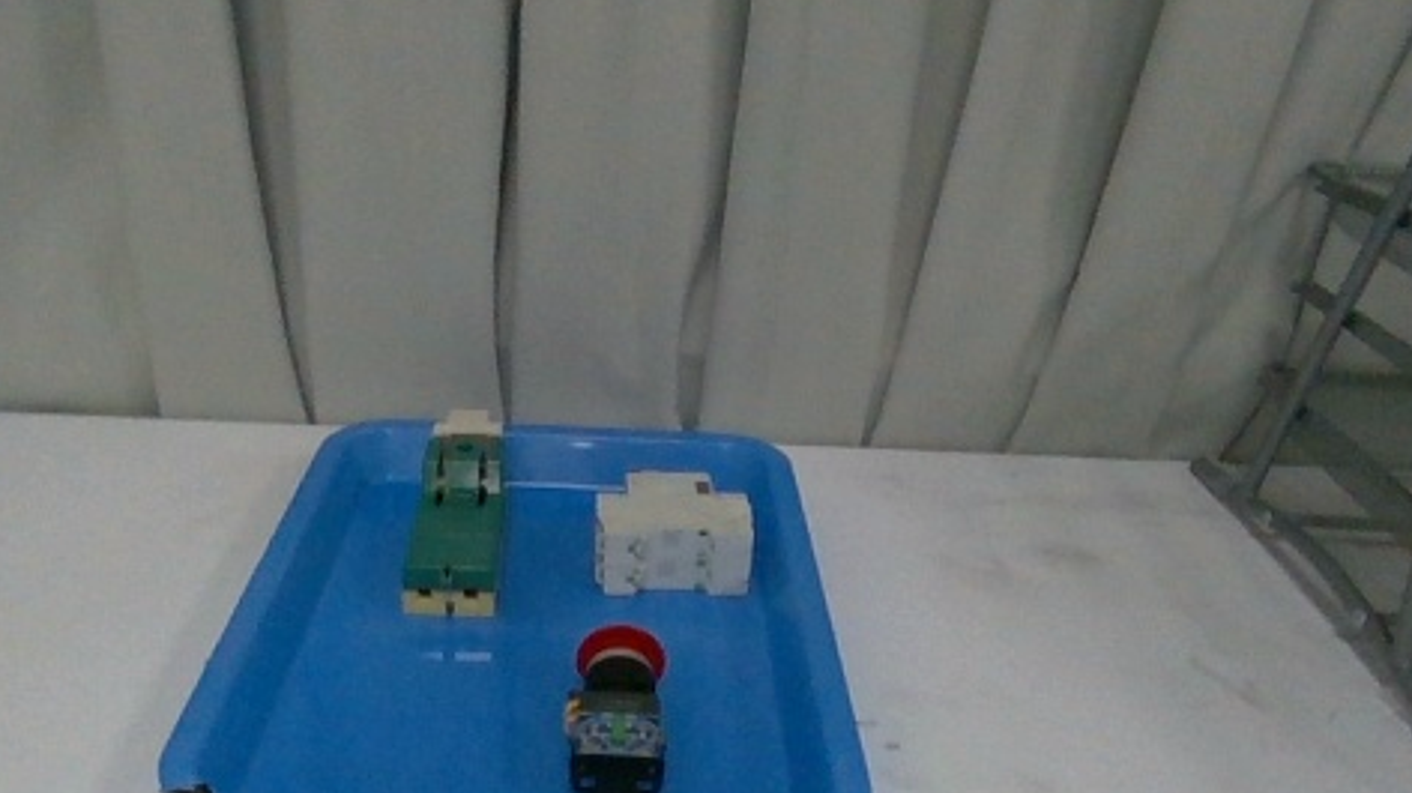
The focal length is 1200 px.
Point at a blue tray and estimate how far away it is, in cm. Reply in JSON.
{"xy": [348, 716], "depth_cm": 51.1}
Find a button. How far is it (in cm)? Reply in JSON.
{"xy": [614, 716], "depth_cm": 46.6}
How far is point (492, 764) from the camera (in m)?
0.49
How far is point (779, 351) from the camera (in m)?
0.70
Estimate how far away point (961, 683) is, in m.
0.55
